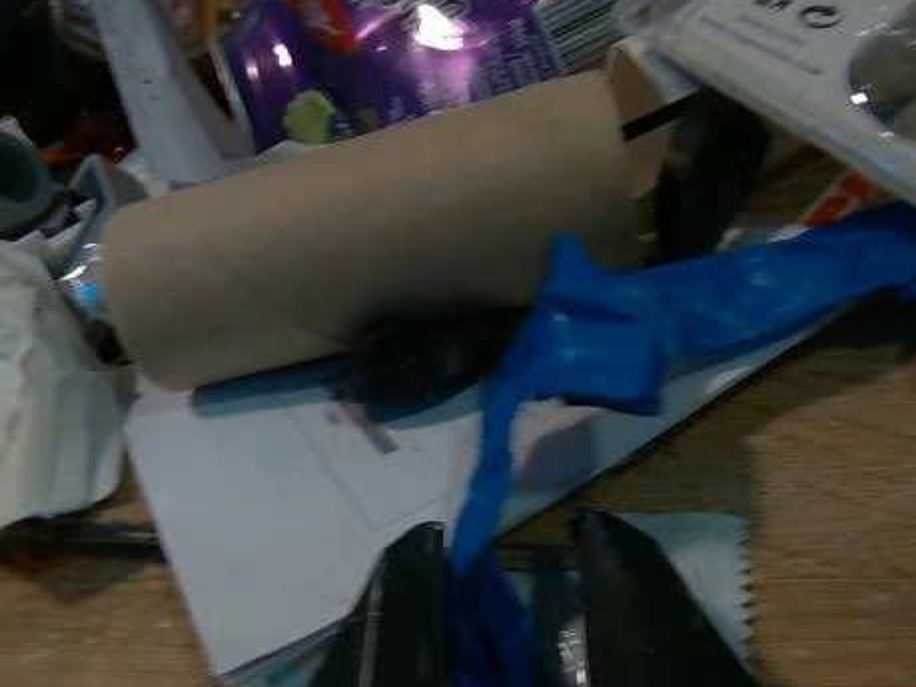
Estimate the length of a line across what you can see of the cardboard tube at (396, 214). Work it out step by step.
Actual span ≈ 3.0 cm
Edge pixels: (373, 132), (423, 305)
Apparent span = sqrt((423 - 373)^2 + (305 - 132)^2) = 180 px
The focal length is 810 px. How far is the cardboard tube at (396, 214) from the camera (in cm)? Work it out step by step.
Distance = focal length * actual span / apparent span = 810 * 3.0 / 180 = 13.5 cm
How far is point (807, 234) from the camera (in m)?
0.132
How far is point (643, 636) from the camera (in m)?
0.079
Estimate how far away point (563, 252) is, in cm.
12.9
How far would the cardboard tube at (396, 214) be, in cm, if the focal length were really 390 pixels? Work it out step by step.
Distance = focal length * actual span / apparent span = 390 * 3.0 / 180 = 6.5 cm
